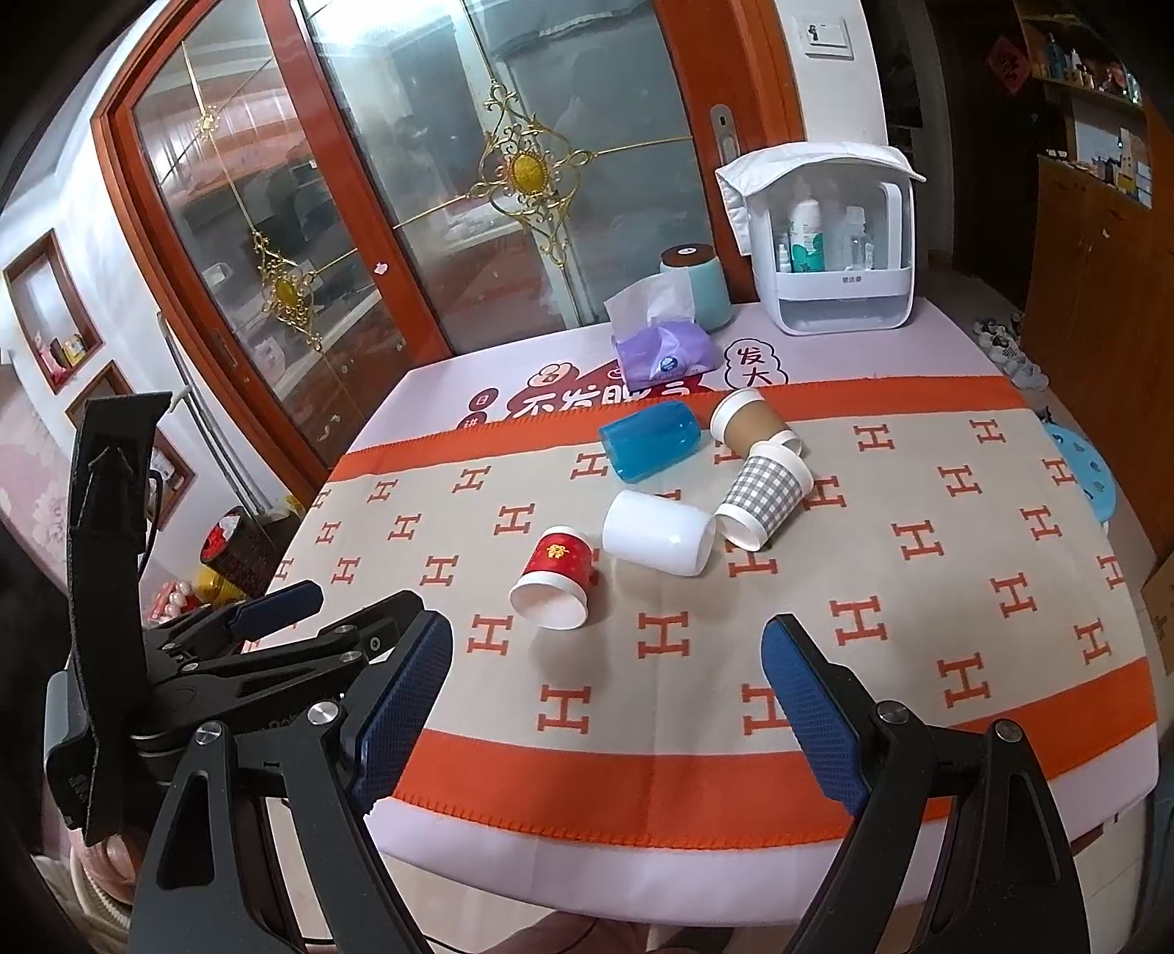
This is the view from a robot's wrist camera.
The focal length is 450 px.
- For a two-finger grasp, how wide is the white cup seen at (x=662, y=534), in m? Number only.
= 0.065
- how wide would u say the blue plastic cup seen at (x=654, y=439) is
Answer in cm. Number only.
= 7.2
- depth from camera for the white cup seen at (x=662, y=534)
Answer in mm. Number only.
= 403
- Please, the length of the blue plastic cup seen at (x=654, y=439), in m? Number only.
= 0.111
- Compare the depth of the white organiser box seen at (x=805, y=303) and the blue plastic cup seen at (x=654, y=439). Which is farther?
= white organiser box
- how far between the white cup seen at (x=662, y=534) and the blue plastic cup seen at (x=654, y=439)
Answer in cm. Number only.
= 14.2
